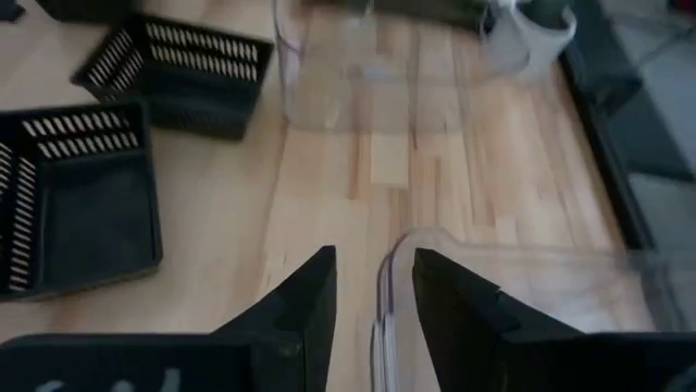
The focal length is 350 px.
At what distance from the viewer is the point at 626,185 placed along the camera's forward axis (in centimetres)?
42.1

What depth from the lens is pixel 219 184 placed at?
13.19 inches

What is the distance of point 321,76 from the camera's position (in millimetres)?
434

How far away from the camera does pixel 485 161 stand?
418 mm

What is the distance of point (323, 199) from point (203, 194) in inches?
4.42

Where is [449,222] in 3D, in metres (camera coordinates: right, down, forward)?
(0.108, 0.026, 0.365)

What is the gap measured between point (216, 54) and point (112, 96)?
0.393 ft

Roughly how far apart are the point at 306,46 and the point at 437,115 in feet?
0.63

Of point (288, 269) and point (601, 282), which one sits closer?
point (288, 269)

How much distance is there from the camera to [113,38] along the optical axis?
1.105ft

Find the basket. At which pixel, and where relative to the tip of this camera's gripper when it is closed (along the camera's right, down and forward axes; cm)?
(560, 285), offset (20.7, 7.1, 24.5)

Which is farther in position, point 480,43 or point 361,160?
point 480,43

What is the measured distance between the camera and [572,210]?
0.41m

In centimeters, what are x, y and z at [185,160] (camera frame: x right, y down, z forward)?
(-15.6, -3.6, 34.0)

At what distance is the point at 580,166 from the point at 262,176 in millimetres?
396

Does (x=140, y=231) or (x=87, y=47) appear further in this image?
(x=87, y=47)

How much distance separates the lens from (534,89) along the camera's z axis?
0.51m

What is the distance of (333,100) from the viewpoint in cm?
41.8
